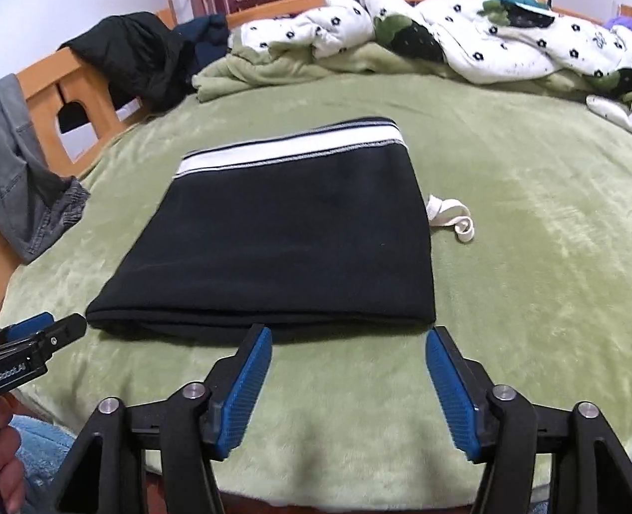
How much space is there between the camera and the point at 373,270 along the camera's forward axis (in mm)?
226

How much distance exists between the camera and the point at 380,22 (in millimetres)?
612

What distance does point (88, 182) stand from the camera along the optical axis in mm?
624

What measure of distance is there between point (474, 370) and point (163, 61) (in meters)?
1.12

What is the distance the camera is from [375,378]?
0.20 m

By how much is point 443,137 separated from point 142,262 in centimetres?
44.0

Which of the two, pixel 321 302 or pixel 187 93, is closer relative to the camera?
pixel 321 302

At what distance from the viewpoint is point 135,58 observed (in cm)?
69.4

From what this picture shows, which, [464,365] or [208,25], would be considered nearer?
[464,365]

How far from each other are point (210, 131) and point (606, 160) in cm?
78.0

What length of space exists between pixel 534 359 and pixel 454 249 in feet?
0.42

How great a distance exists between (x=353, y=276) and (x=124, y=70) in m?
0.97

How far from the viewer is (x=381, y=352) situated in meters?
0.21

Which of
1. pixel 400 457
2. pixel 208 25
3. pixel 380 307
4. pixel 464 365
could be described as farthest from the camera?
pixel 208 25

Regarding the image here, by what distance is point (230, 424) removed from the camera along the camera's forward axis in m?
0.07

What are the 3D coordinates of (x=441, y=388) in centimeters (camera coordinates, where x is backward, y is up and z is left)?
(-8.8, -4.3, -4.0)

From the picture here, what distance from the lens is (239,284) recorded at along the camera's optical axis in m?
0.23

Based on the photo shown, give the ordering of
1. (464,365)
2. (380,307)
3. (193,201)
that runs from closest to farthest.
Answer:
(464,365) < (380,307) < (193,201)

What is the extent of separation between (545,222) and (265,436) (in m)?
0.33

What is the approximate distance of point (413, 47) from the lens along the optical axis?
0.61 meters

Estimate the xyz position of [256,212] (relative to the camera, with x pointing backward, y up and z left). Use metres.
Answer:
(-0.299, 0.044, 0.059)

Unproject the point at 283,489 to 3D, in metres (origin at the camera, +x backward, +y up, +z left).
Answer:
(-0.163, -0.155, 0.027)
